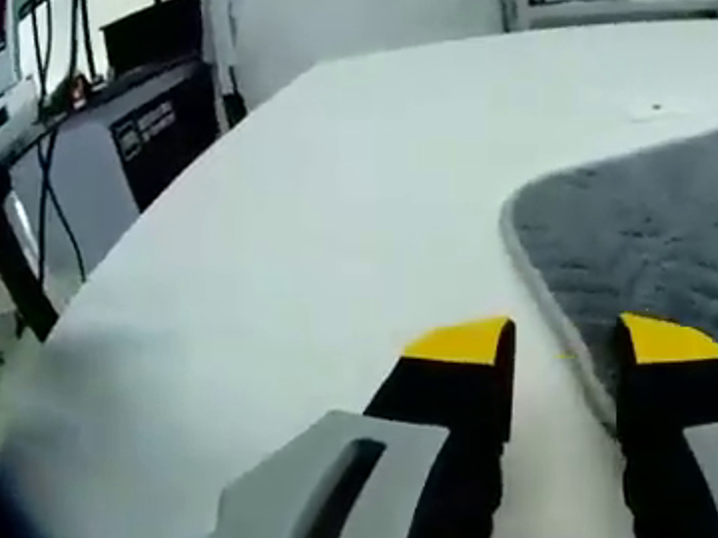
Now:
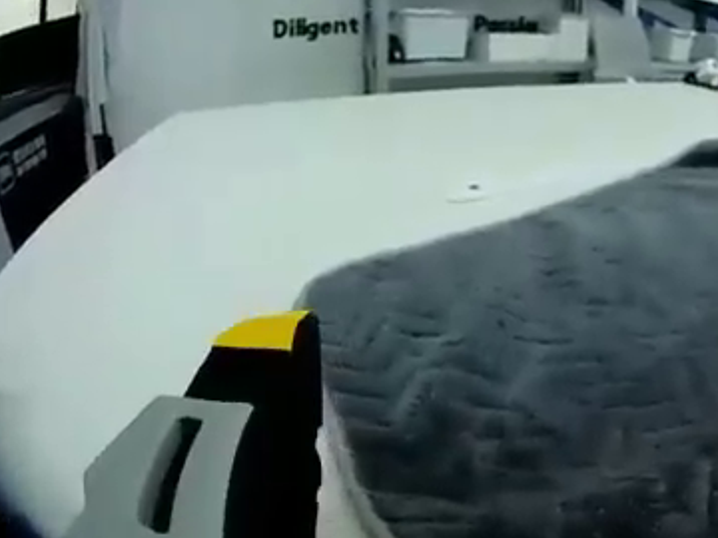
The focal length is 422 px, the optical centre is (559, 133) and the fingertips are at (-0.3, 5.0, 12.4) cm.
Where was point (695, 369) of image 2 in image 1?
out of view
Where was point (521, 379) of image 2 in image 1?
out of view
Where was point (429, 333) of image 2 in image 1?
[650, 233]
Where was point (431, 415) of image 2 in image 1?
[667, 307]
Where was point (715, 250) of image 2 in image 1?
out of view
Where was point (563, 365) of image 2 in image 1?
out of view
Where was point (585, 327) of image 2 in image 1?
out of view
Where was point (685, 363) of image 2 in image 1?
out of view
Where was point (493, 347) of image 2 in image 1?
[713, 245]
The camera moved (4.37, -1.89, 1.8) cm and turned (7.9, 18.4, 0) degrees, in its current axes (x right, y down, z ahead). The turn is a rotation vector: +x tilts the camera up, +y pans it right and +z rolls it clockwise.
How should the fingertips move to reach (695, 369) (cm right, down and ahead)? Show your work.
Match in image 1: out of view, so can't triangulate
Estimated depth ≈ 16.3 cm
Right of the camera ≈ 6.1 cm
Down from the camera ≈ 10.7 cm
Offset = (right, down, depth) - fingertips = (6.1, 10.7, 16.3) - (-0.3, 5.0, 12.4) = (6.4, 5.7, 3.9) cm
Between the fingers? no
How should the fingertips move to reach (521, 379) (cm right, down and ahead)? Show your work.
Match in image 1: out of view, so can't triangulate
Estimated depth ≈ 15.9 cm
Right of the camera ≈ -1.6 cm
Down from the camera ≈ 10.6 cm
Offset = (right, down, depth) - fingertips = (-1.6, 10.6, 15.9) - (-0.3, 5.0, 12.4) = (-1.3, 5.6, 3.5) cm
Between the fingers? no
